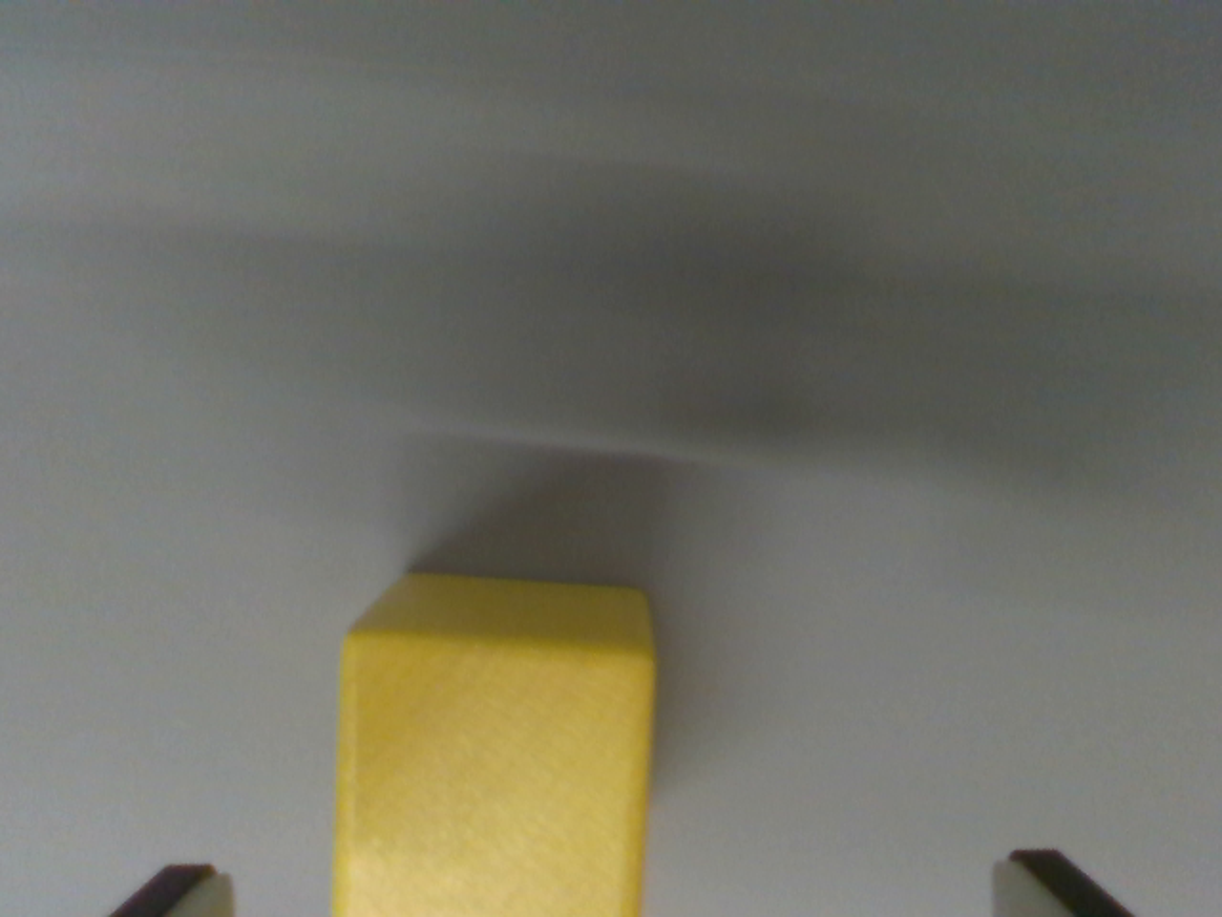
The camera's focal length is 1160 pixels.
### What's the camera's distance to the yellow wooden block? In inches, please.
6.4

